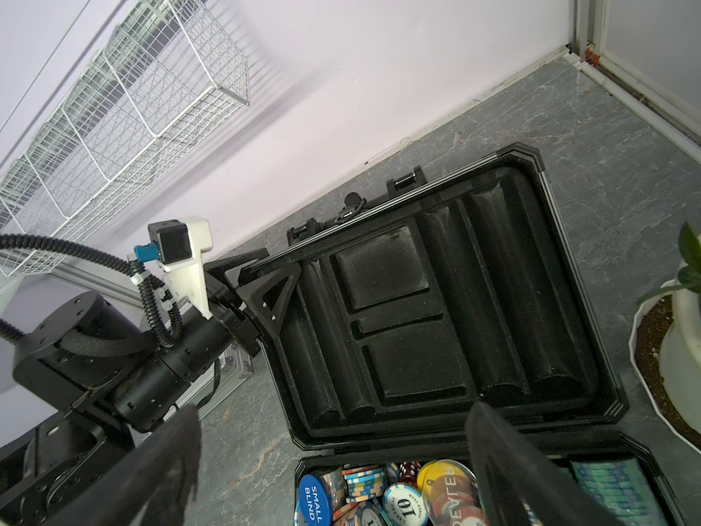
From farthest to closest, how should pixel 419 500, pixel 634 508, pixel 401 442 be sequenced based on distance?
pixel 401 442
pixel 419 500
pixel 634 508

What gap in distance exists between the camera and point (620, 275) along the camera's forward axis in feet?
1.047

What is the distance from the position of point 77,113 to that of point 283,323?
1.536 feet

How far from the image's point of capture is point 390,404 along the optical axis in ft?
0.971

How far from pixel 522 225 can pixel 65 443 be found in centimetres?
38.7

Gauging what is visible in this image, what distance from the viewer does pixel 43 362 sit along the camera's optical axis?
191 mm

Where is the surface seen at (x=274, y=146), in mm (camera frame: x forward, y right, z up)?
(554, -148, 210)

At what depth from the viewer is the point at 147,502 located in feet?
0.231

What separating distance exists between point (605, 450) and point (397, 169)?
0.440 metres

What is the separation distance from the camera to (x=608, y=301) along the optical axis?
1.033ft

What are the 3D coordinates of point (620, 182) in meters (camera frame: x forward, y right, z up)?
(0.357, 0.309, 0.087)

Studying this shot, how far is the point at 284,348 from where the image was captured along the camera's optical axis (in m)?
0.306

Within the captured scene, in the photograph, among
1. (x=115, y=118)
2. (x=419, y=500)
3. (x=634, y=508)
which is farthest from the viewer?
(x=115, y=118)

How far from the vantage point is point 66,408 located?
0.679 feet

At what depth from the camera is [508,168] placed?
0.243 m

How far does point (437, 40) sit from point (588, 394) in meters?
0.466

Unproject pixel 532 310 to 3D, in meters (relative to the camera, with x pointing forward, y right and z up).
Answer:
(0.253, 0.148, -0.036)

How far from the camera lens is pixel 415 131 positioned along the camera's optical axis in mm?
558

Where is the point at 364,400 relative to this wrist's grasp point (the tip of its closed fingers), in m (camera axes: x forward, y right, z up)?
(0.208, 0.019, -0.082)

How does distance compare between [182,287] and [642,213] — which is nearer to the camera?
[182,287]

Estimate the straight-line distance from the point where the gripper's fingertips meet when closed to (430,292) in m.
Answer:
0.192

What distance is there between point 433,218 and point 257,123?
1.326 ft

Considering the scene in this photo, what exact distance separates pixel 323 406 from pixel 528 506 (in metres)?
0.270

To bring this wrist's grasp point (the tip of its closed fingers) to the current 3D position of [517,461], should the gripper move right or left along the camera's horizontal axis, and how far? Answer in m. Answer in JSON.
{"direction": "right", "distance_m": 0.046}

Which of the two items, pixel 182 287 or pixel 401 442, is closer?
pixel 182 287

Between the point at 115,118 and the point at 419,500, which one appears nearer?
the point at 419,500

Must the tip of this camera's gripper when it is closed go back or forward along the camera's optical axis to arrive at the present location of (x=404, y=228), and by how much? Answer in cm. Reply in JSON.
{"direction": "forward", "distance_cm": 17.5}
